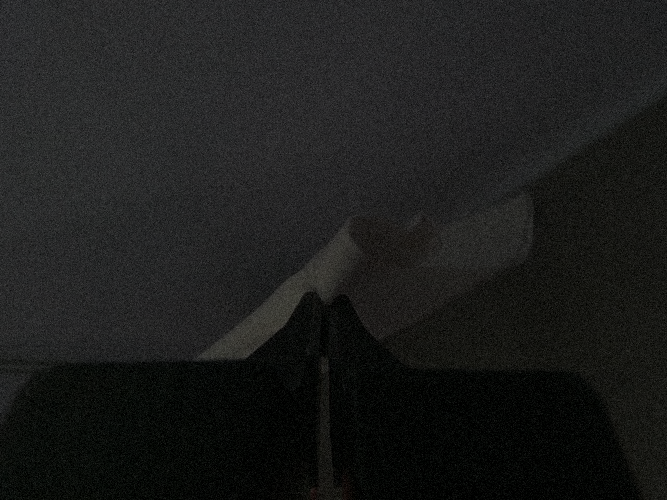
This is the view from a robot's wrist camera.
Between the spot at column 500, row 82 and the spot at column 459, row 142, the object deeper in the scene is the spot at column 459, row 142.
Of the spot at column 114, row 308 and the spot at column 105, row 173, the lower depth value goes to the spot at column 105, row 173.
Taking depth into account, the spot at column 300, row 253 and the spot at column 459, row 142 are 0.289 metres apart.
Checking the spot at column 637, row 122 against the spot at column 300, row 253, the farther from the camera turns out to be the spot at column 300, row 253.
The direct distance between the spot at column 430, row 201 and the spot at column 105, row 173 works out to 0.399 metres.
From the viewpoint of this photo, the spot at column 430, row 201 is 0.561 metres away.
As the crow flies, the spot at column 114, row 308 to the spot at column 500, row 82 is 0.684 metres.
